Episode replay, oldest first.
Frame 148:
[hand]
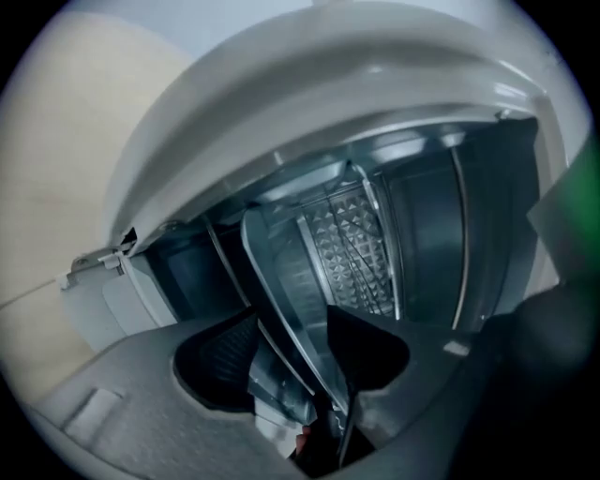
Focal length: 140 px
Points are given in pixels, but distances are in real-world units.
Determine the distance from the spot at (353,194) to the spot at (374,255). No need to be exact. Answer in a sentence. The 3D distance between the spot at (353,194) and the spot at (374,255) comes to 5 in.
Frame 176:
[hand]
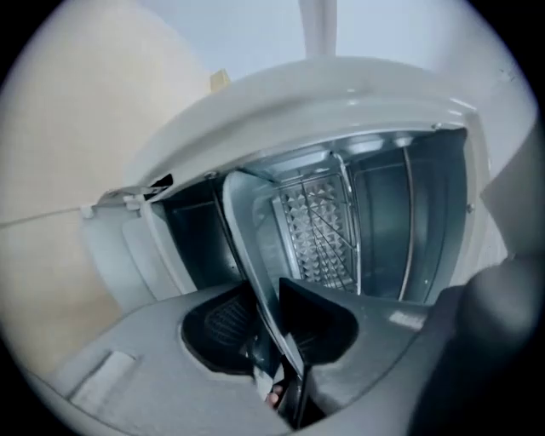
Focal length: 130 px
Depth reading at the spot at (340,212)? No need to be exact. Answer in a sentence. Measured from the camera, the spot at (340,212) is 11 in away.
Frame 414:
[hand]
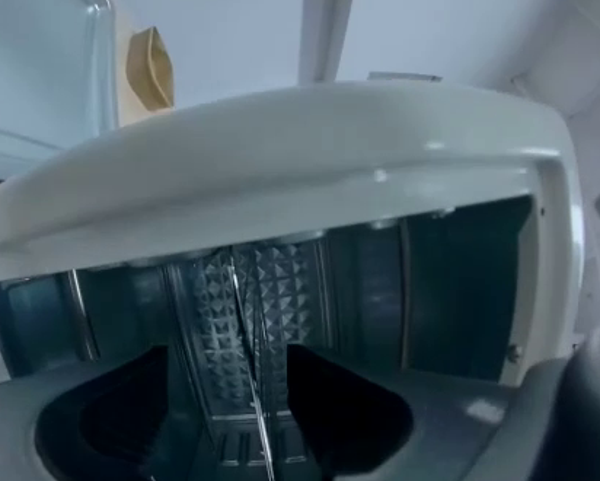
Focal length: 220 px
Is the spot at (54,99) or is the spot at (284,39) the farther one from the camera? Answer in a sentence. Of the spot at (54,99) and the spot at (284,39), the one farther from the camera is the spot at (284,39).
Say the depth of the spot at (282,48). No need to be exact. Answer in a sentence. From the look of it, the spot at (282,48) is 38 in from the camera.
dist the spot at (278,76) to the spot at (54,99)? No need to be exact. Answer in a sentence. The actual distance between the spot at (278,76) and the spot at (54,99) is close to 52 in.
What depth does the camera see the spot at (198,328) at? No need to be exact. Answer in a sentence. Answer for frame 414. The distance between the lens and the spot at (198,328) is 11 in.
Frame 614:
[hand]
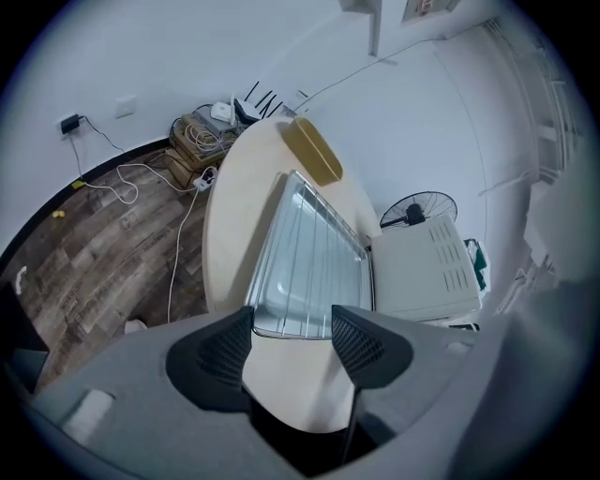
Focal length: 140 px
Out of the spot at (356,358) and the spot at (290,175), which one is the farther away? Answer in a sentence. In this photo, of the spot at (356,358) and the spot at (290,175), the more distant one is the spot at (290,175).
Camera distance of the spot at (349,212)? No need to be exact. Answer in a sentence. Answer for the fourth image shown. From the look of it, the spot at (349,212) is 16 in from the camera.
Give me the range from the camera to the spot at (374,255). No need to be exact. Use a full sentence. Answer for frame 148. The distance between the camera and the spot at (374,255) comes out to 9 in.
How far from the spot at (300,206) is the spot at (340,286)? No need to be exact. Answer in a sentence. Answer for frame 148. Measured point to point, the spot at (340,286) and the spot at (300,206) are 6 in apart.
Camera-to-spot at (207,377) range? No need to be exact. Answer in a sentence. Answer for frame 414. The image puts the spot at (207,377) at a depth of 11 in.
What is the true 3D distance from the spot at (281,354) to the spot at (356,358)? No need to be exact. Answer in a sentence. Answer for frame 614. In the real scene, the spot at (281,354) and the spot at (356,358) are separated by 4 in, point to point.
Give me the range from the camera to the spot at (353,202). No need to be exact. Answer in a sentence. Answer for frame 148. From the lens, the spot at (353,202) is about 10 in away.
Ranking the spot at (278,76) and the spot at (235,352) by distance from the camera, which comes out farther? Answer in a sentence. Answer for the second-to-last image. Comparing the spot at (278,76) with the spot at (235,352), the object at greater depth is the spot at (278,76).
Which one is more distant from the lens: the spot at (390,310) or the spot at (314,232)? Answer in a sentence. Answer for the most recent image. Of the spot at (390,310) and the spot at (314,232), the more remote from the camera is the spot at (390,310).
